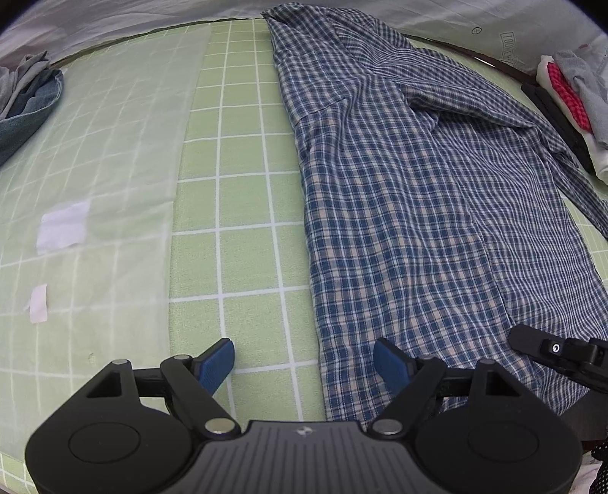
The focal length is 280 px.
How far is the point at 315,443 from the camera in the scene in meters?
0.055

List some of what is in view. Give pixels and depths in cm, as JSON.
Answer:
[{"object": "green mat", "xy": [243, 198], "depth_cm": 19.2}]

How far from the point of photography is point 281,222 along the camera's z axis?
0.189m

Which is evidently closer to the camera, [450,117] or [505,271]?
[505,271]

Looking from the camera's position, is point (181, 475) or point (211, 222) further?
point (211, 222)

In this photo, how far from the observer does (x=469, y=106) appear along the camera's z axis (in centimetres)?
23.9

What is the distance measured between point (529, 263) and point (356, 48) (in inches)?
11.72

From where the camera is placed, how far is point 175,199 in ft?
0.615

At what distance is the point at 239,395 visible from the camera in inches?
5.77

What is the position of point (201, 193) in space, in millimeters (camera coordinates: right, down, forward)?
(-73, -60, 190)

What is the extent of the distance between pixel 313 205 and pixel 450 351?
13.1 cm

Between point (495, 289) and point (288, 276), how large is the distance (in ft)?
0.515

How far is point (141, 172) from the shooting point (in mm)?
189

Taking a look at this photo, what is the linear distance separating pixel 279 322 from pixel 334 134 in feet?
0.461

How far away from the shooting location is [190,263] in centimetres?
17.0

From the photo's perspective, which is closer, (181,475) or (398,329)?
(181,475)

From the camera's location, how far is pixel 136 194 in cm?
18.1

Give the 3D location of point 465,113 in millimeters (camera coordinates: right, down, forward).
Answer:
(186, -187, 248)
